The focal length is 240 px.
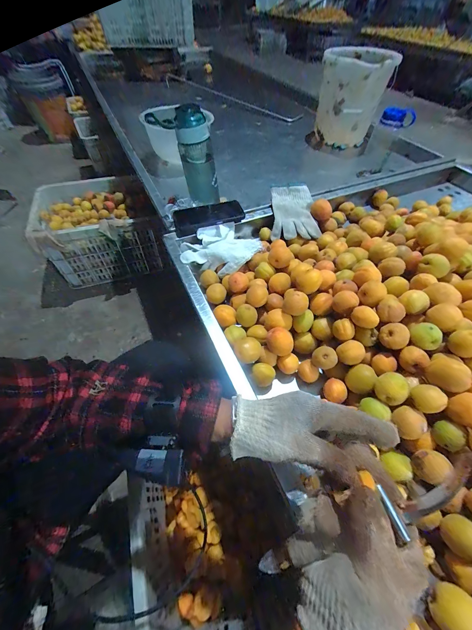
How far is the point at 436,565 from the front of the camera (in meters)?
0.295

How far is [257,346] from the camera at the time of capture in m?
0.406

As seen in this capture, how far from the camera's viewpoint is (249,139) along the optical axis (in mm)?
975

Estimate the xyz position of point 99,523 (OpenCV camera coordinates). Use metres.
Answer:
(-0.338, 0.519, 0.599)

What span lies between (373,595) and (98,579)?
0.666 m

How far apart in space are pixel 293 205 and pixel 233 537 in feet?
2.687

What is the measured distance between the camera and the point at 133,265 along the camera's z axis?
43.38 inches

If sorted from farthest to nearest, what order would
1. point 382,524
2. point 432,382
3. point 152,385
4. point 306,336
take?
point 306,336, point 432,382, point 152,385, point 382,524

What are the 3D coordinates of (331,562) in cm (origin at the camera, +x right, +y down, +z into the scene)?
(7.7, 19.9, 19.4)

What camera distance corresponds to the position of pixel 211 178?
1.938 ft

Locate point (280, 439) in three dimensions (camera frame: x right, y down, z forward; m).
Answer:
(0.042, 0.117, 0.227)

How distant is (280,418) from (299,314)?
0.222 meters

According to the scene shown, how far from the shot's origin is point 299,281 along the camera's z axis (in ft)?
1.396

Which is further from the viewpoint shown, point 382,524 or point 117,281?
point 117,281

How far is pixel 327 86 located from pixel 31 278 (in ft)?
4.720

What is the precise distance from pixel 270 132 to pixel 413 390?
111.2 centimetres

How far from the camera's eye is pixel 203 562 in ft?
1.711

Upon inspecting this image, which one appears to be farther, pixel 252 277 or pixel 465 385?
pixel 252 277

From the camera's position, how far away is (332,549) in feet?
0.649

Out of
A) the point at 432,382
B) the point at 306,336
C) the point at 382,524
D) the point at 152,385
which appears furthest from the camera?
the point at 306,336

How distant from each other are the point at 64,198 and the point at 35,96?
1349 millimetres

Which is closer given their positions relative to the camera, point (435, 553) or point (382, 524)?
point (382, 524)

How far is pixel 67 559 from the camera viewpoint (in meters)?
0.544
